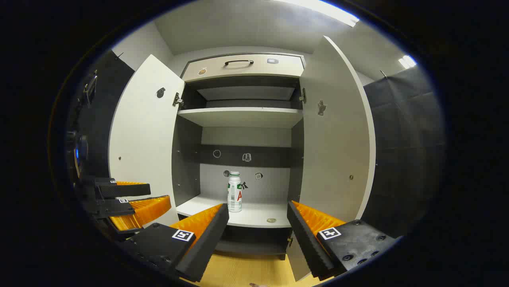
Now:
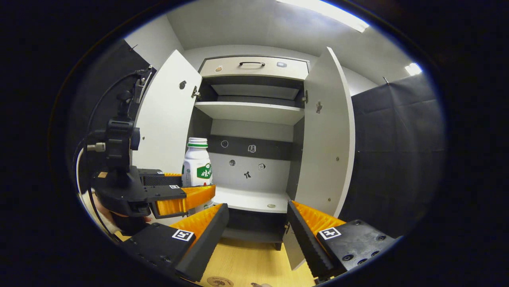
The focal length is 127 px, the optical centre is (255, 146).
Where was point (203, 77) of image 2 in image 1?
[186, 82]
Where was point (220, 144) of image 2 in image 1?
[212, 154]
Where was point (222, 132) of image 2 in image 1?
[213, 141]
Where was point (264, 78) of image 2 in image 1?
[254, 78]
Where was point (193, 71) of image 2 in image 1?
[173, 76]
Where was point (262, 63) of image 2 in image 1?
[250, 61]
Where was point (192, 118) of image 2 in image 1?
[176, 129]
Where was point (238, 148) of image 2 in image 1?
[232, 157]
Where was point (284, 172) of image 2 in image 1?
[283, 180]
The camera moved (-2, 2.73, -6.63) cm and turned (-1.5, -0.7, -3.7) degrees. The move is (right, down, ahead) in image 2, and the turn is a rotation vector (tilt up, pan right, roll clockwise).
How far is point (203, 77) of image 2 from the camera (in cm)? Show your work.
In image 1: (186, 82)
Lens distortion: too large to triangulate
Estimated depth ≈ 46.9 cm
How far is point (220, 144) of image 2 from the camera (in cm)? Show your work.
In image 1: (212, 154)
Lens distortion: small
Without the rotation = (212, 154) rotated by (1.5, 0.7, 3.7) degrees = (213, 148)
Disparity in x = 213 − 220 = -7 px, too small to triangulate
Estimated depth ≈ 70.2 cm
